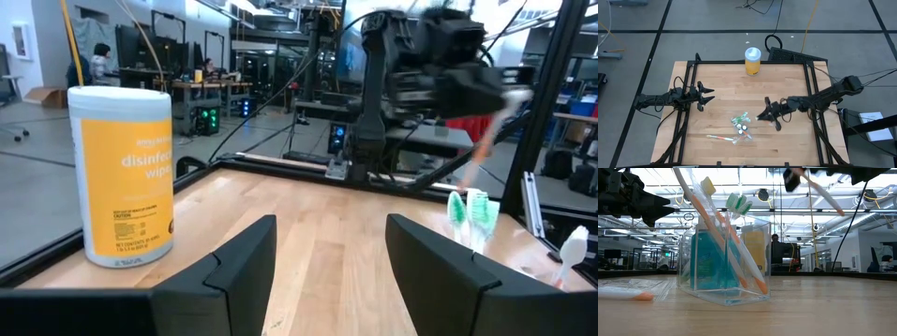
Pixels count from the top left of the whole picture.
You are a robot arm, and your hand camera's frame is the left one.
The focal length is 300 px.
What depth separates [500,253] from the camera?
52.1 cm

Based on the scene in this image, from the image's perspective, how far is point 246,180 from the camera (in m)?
0.745

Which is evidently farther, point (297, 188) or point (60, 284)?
point (297, 188)

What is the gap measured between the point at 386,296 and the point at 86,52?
6.509 meters

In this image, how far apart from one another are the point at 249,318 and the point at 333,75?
1389 millimetres

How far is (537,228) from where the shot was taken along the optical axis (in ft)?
2.002

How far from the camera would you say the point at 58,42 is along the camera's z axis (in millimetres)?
5046

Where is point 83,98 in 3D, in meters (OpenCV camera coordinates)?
(-0.225, -0.072, 0.317)

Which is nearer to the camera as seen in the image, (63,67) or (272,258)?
(272,258)

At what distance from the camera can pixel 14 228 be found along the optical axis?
1.895 metres

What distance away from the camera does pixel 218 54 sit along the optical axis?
5525mm

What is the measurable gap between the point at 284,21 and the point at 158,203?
5.729 metres

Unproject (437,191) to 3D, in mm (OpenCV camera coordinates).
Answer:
(351, 60, 764)

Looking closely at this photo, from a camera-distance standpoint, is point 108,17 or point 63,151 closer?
point 63,151

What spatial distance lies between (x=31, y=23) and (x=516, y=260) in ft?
22.651

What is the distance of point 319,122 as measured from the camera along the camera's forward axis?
1.566 m

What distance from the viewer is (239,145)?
14.241 ft
